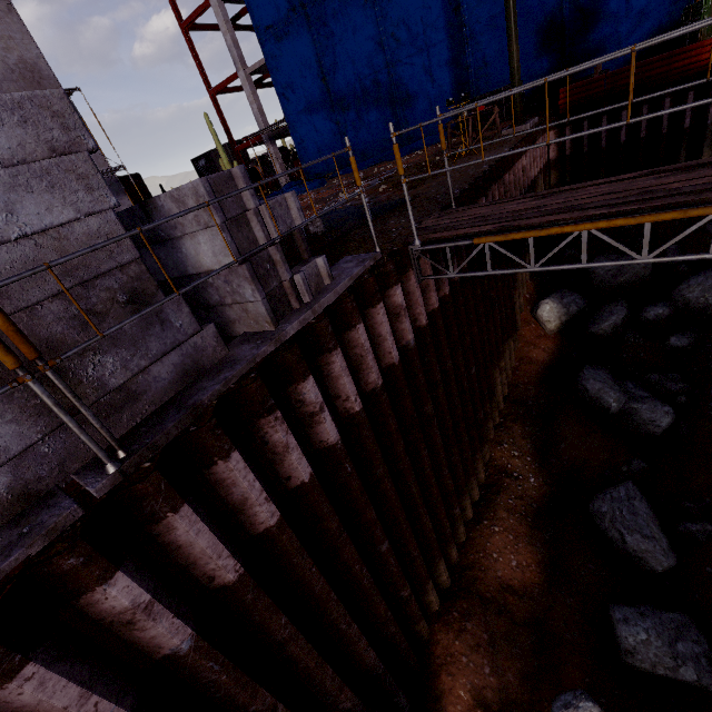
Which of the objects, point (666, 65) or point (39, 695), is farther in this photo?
point (666, 65)

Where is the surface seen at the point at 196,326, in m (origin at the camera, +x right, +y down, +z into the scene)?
(-1.45, -0.27, 3.24)

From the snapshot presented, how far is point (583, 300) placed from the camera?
10.1 meters

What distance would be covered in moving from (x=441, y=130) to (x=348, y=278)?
109 inches

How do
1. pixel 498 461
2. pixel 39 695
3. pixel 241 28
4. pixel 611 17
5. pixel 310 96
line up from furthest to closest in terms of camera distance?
pixel 241 28
pixel 310 96
pixel 611 17
pixel 498 461
pixel 39 695

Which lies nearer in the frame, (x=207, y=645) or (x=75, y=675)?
(x=75, y=675)

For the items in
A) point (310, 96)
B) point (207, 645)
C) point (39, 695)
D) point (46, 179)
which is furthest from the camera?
point (310, 96)

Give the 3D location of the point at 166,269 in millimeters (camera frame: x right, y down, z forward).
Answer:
(-2042, -928, 3832)

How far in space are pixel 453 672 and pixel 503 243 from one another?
8900 mm

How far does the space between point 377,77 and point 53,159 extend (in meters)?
22.0

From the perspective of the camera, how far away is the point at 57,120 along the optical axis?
7.86 ft

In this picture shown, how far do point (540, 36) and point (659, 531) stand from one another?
1908 cm

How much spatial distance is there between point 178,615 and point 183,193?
10.9 ft

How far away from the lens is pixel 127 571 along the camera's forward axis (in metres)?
2.26

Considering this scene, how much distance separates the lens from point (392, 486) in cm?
491

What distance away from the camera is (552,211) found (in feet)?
13.3

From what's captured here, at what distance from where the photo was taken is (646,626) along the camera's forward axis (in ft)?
18.0

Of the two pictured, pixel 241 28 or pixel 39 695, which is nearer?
pixel 39 695

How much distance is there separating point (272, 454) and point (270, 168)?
39.2m

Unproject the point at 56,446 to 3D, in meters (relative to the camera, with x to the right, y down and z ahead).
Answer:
(-2.08, 0.63, 2.47)

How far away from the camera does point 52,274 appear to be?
219 cm

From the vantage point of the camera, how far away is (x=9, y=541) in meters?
2.12

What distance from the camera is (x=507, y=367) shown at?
9852 millimetres
